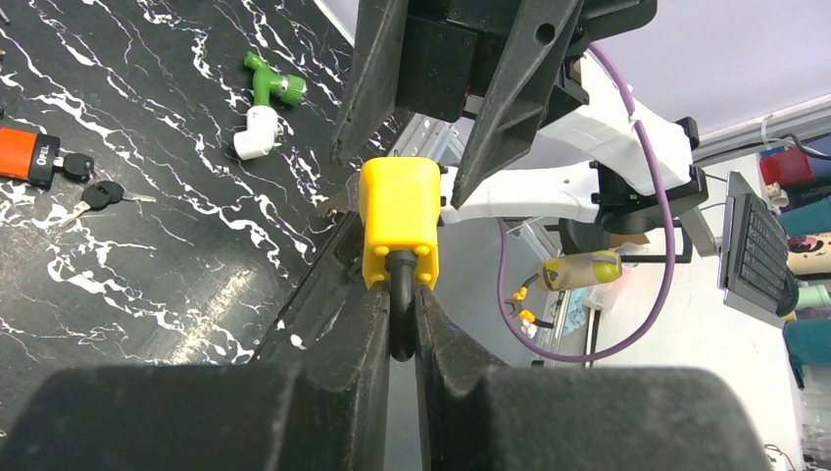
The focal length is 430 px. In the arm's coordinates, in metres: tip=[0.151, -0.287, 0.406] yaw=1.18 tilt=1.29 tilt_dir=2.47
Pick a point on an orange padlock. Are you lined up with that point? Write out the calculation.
Orange padlock: pixel (27, 158)
Spot straight below the gripper: (137, 341)
Gap right in the image ≈ -0.117 m
Gap up in the image ≈ 0.155 m
Image right, in the arm's axes = (cos(yaw), sin(yaw)) = (cos(1.18), sin(1.18)) = (0.381, 0.925)
Image up, in the arm's axes = (-sin(yaw), cos(yaw)) = (-0.925, 0.381)
Move = gap right × image right + gap up × image up = -0.117 × (0.381, 0.925) + 0.155 × (-0.925, 0.381) = (-0.188, -0.049) m
Target = tip + move = (0.151, -0.287) + (-0.188, -0.049) = (-0.037, -0.336) m
Distance to move = √((-0.188)² + (-0.049)²) = 0.194 m
Lined up (within 0.02 m)? 0.194 ≥ 0.02, so no
